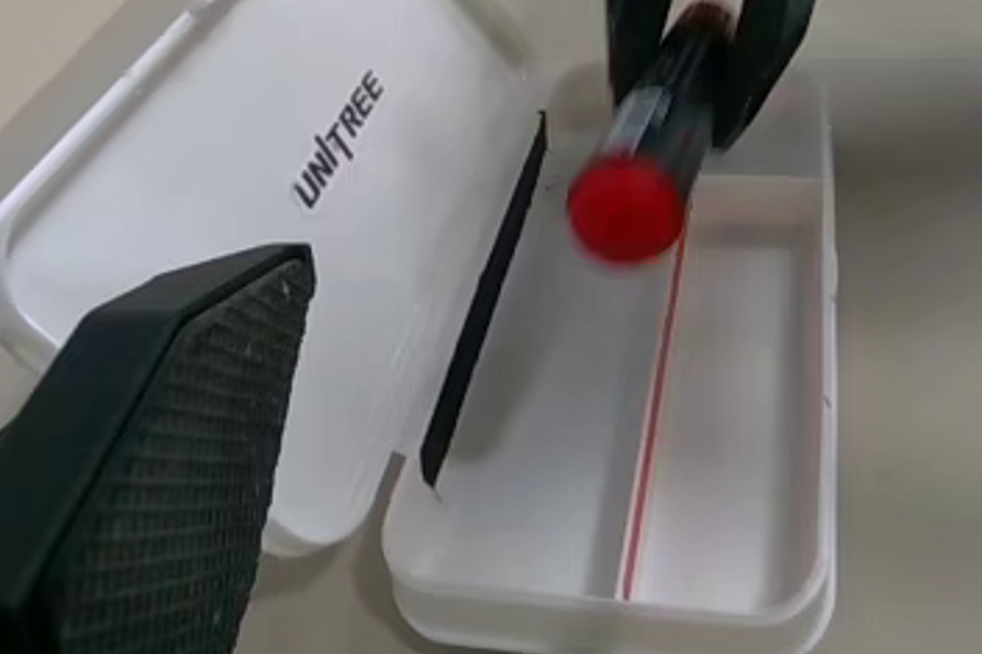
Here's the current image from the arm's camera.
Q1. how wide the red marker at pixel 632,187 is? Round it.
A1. 2 cm

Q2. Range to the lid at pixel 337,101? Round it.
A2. 28 cm

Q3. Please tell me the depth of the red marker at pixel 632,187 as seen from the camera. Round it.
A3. 20 cm

